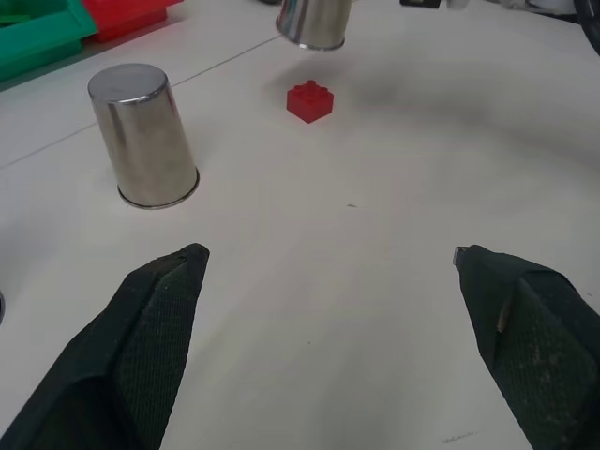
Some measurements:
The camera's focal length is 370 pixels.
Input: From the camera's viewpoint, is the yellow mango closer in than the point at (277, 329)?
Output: I don't see a yellow mango.
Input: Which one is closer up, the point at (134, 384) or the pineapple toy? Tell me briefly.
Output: This image doesn't seem to have a pineapple toy in it.
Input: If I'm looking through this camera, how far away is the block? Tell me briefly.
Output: The depth is 33.9 cm.
